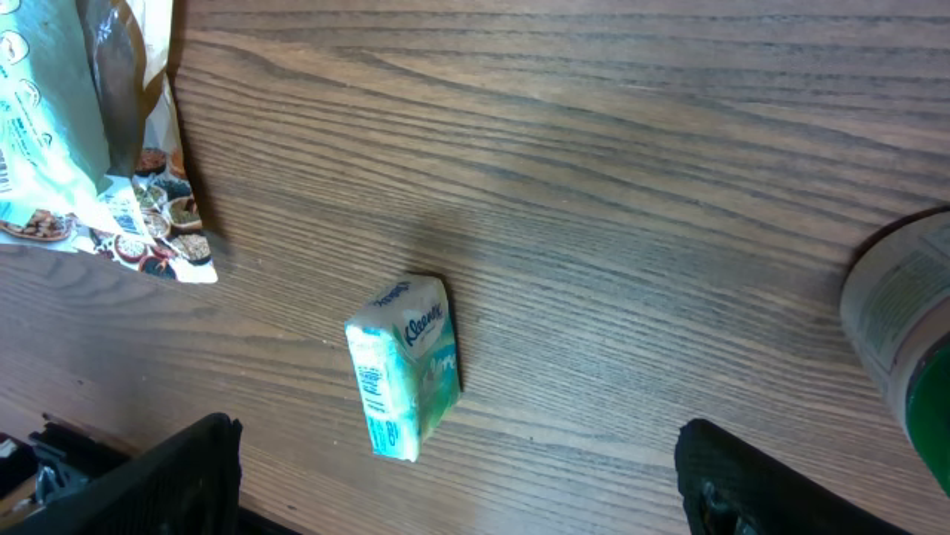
Q1. Pulling the green lid to centre it in the picture: is the leading edge its right or left side?
A1. Left.

Q2. Would a student be correct in claiming the camera is closer to the green lid than to the tissue packet at pixel (401,335)?
A2. Yes.

Q3. Should a hand pushing the green lid toward the gripper rest on its left side, camera's view?
A3. No.

Q4. If the green lid and the tissue packet at pixel (401,335) were towed in a line straight toward the camera, would the tissue packet at pixel (401,335) be in front?
A4. No.

